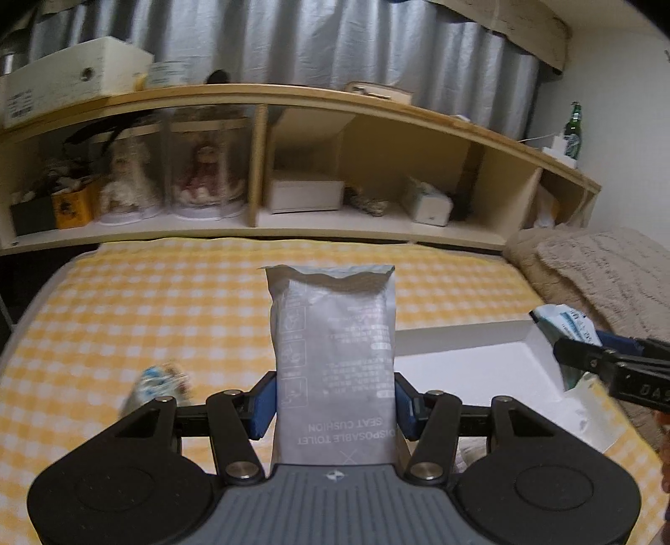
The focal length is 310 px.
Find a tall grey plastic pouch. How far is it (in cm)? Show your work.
Position in the image: (333, 361)
Opposite edges: (276, 365), (393, 365)
Apparent size = 393 − 276 = 117 px
Physical size ≈ 4.9 cm
Depth = focal length × physical size / apparent size = 310 × 4.9 / 117 = 13.0 cm
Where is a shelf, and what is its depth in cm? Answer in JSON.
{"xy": [293, 97], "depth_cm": 46.3}
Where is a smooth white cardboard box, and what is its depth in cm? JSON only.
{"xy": [469, 369], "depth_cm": 43.3}
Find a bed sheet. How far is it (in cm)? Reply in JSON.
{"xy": [167, 302], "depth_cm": 42.8}
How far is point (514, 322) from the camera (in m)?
0.47
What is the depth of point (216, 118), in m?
0.51
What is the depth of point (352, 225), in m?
0.68
